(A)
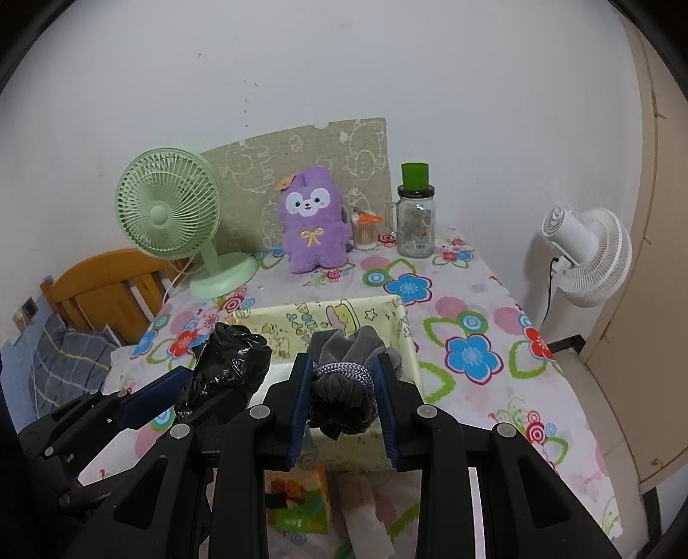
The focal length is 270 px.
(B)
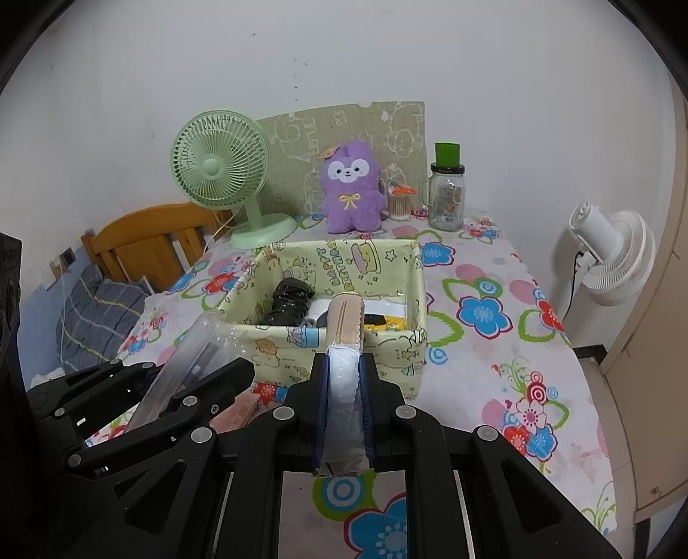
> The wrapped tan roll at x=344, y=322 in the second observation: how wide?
0.7 inches
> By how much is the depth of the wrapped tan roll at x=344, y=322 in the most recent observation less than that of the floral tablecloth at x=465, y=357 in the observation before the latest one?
7.2 inches
